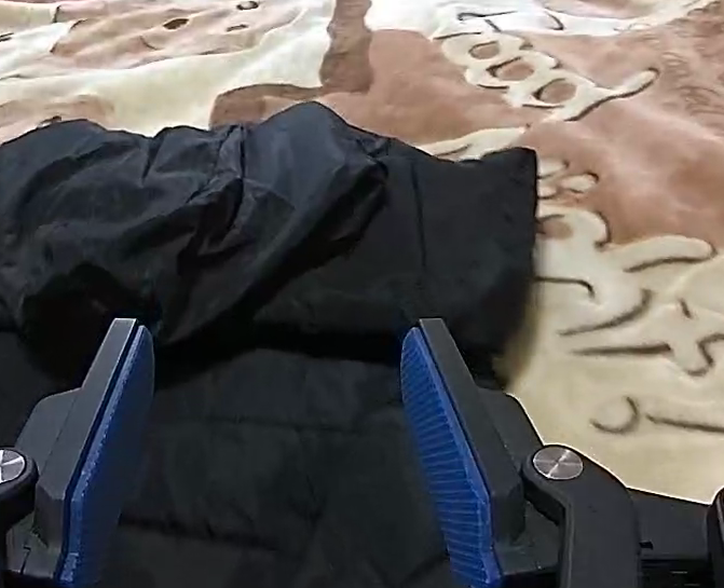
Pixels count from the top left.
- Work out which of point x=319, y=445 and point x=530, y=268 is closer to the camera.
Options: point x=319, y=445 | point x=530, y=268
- point x=319, y=445
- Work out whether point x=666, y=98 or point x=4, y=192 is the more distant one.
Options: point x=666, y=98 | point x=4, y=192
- point x=666, y=98
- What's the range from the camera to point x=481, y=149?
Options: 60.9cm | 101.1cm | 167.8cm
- 60.9cm
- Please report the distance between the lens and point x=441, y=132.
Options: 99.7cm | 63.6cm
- 63.6cm
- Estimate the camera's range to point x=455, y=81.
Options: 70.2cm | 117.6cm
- 70.2cm
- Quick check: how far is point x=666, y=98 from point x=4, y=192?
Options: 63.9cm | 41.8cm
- 63.9cm
